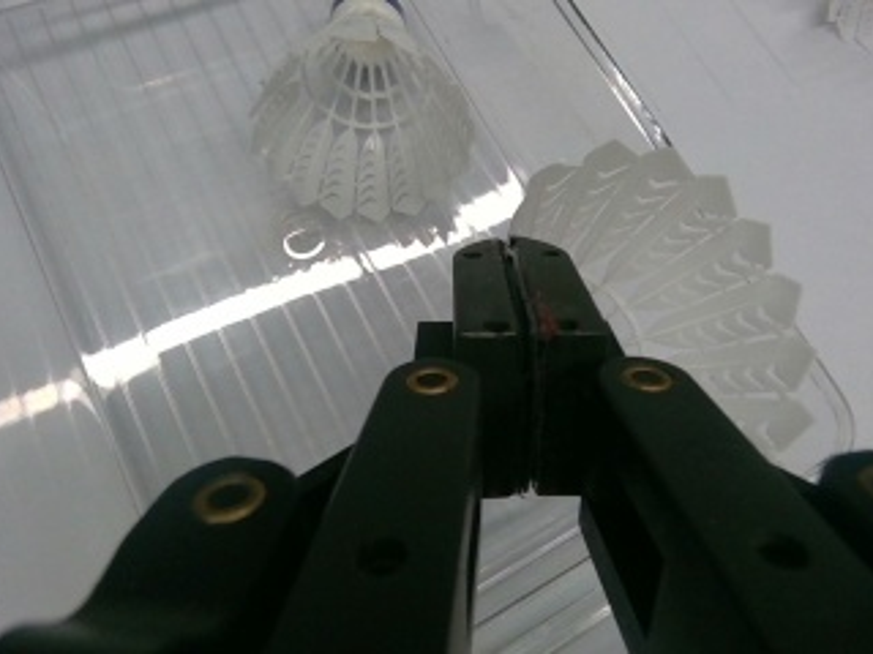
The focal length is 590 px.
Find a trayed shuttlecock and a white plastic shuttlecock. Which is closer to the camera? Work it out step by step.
Trayed shuttlecock: at (672, 260), depth ≈ 15.4 cm
White plastic shuttlecock: at (364, 129), depth ≈ 20.1 cm
Comparison: 15.4 < 20.1
Closer: trayed shuttlecock
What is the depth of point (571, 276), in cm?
10.9
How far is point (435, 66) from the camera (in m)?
0.207
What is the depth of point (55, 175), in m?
0.193
